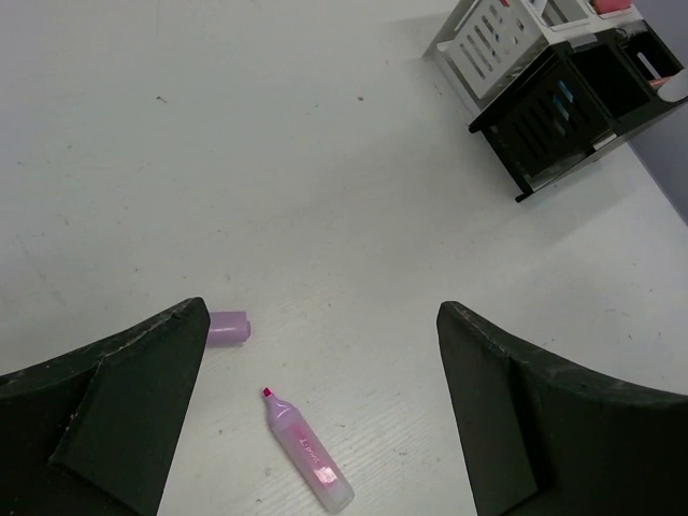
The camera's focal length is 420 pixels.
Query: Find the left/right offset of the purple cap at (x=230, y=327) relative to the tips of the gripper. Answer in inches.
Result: Left by 2.9 in.
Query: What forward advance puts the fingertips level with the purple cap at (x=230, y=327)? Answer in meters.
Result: 0.081 m.
